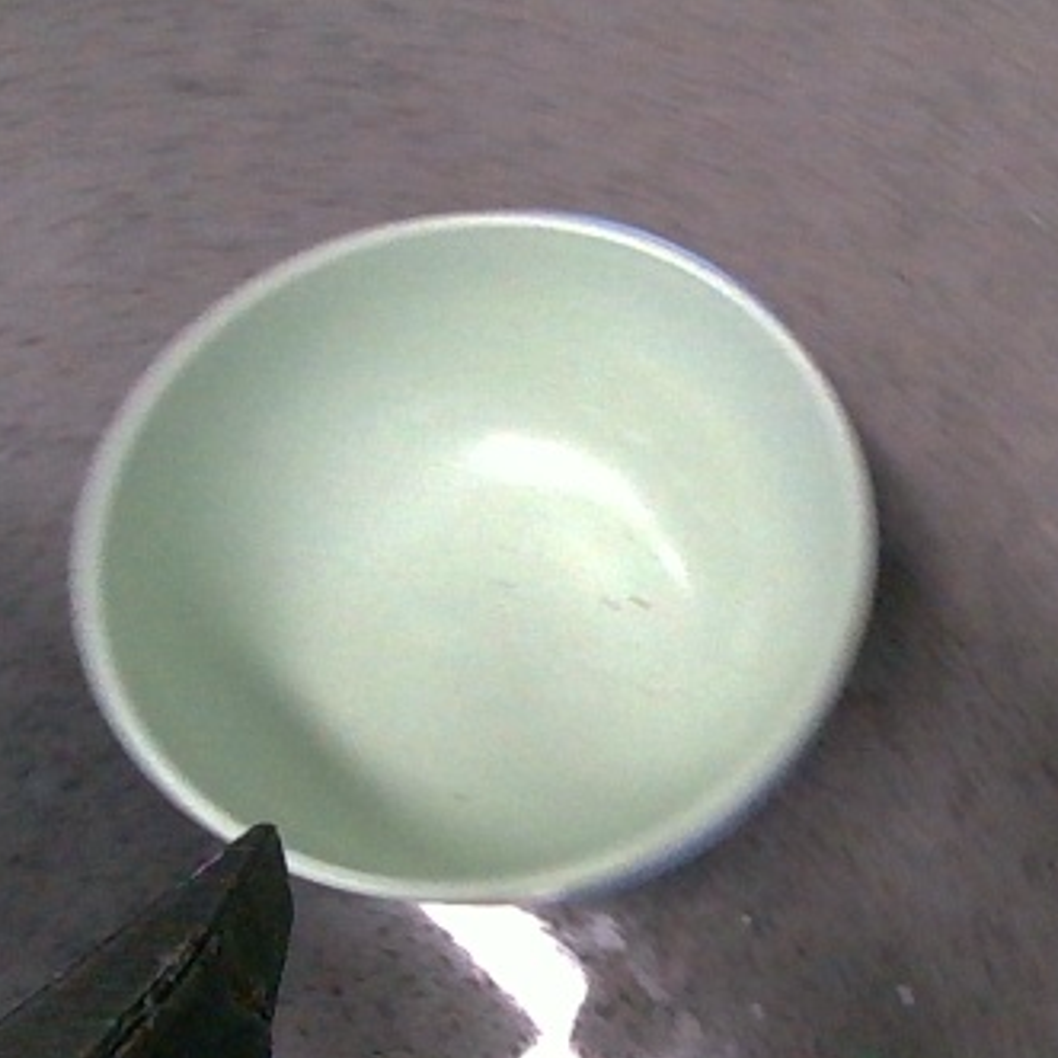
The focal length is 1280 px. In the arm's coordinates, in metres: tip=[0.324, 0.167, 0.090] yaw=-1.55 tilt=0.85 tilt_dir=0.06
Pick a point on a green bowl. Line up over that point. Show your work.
Green bowl: pixel (474, 538)
Spot straight below the gripper: (755, 950)
Gap right in the picture ~ -0.060 m
Gap up in the picture ~ 0.083 m
Picture right, in the arm's axes = (cos(yaw), sin(yaw)) = (cos(-1.55), sin(-1.55)) = (0.021, -1.000)
Picture up, in the arm's axes = (-sin(yaw), cos(yaw)) = (1.000, 0.021)
Move = gap right * picture right + gap up * picture up = -0.060 * (0.021, -1.000) + 0.083 * (1.000, 0.021) = (0.082, 0.062) m
Goal = tip + move = (0.324, 0.167) + (0.082, 0.062) = (0.406, 0.229) m
Distance to move = sqrt(0.082**2 + 0.062**2) = 0.103 m
Already lined up (within 0.02 m)? 0.103 >= 0.02, so no
